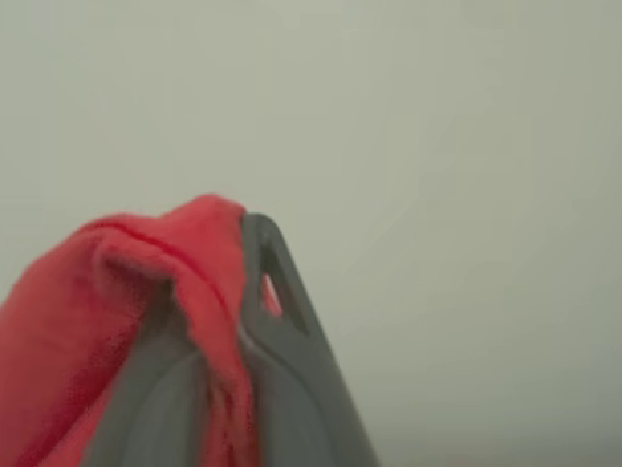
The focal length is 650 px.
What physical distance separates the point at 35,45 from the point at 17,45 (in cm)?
1.3

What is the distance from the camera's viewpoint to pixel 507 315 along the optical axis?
0.68 m

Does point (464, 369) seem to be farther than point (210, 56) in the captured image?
Yes

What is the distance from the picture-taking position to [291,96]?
0.55 metres

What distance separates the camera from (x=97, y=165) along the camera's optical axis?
21.05 inches

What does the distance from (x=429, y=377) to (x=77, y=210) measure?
0.39 meters

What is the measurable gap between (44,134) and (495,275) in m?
0.45

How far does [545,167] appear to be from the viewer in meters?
0.63

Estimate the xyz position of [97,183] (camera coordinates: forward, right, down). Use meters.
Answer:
(0.540, -0.185, -0.042)

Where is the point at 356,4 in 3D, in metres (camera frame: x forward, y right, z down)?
(0.539, 0.036, -0.191)

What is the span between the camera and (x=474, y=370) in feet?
2.28

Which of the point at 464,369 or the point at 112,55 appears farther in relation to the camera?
the point at 464,369

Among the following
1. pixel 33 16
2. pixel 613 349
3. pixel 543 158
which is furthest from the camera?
pixel 613 349

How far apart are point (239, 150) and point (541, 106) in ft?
0.92

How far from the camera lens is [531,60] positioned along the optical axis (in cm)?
59.0

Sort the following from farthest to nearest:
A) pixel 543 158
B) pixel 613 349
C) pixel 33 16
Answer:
pixel 613 349, pixel 543 158, pixel 33 16

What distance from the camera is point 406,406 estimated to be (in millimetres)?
694

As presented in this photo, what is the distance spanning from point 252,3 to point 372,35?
0.346 feet

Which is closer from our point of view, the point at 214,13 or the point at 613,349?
the point at 214,13

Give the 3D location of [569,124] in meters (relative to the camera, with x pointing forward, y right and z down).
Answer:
(0.619, 0.239, -0.102)

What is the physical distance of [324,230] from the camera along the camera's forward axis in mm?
603

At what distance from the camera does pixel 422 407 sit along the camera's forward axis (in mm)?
698

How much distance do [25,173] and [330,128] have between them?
265 millimetres
